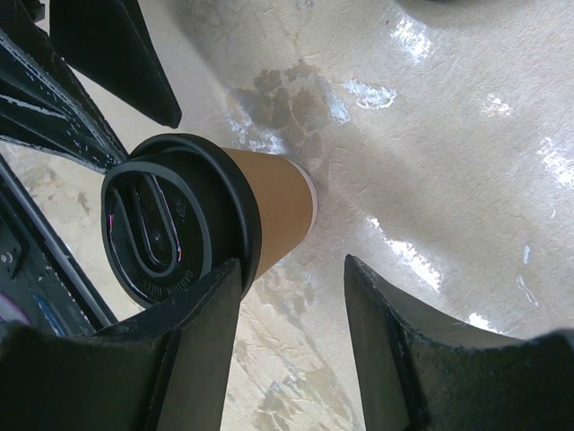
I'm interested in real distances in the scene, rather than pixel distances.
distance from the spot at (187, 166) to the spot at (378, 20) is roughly 13 cm
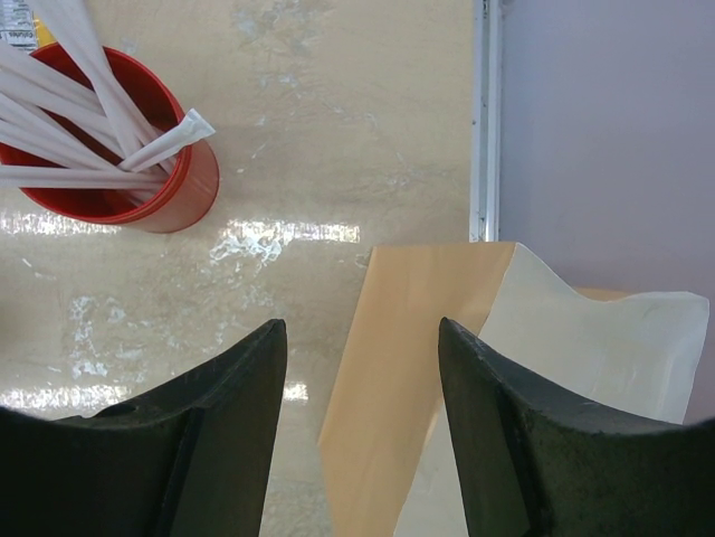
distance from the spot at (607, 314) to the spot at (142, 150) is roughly 28 cm
